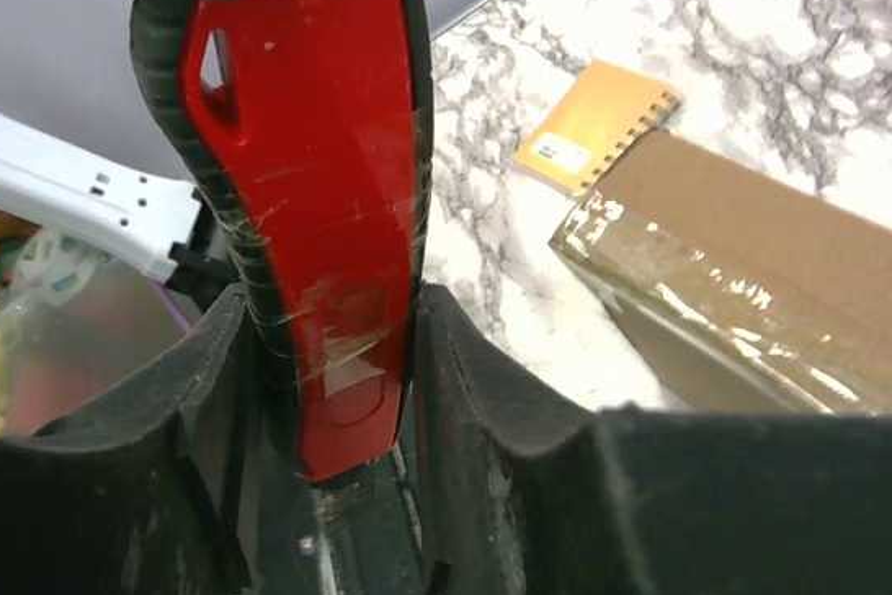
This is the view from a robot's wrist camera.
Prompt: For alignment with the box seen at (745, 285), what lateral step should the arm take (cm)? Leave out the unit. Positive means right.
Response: 12.4

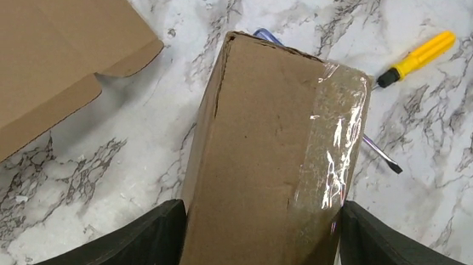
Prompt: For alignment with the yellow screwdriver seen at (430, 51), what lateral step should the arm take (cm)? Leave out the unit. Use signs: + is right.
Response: 16.5

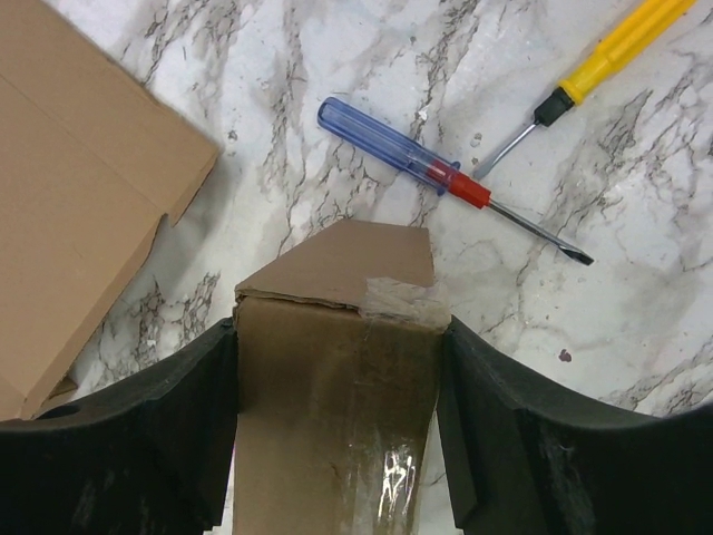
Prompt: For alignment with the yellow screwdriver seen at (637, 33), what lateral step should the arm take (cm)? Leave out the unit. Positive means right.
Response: 15.7

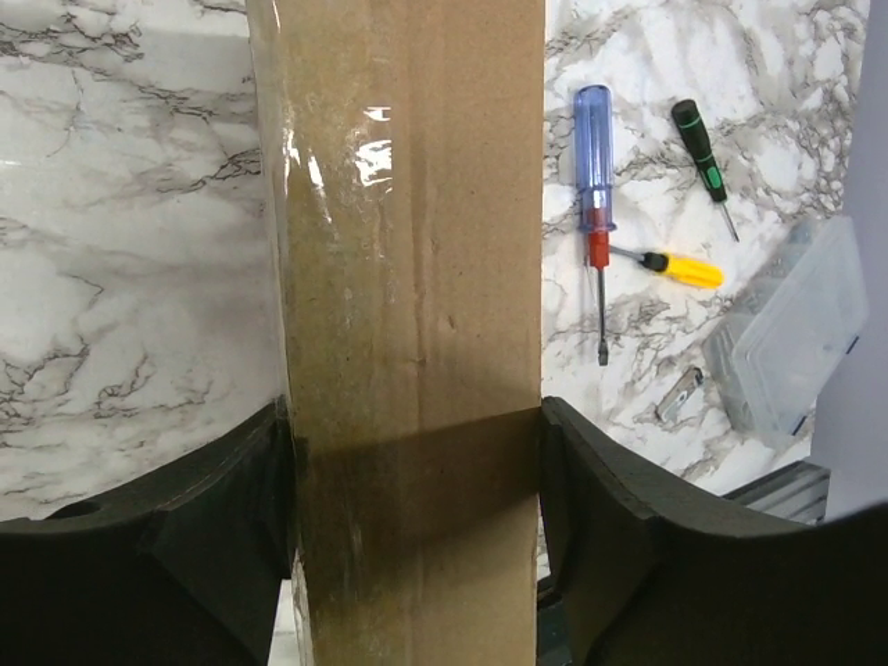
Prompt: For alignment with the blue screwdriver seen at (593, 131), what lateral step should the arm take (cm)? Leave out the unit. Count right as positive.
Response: 10.4

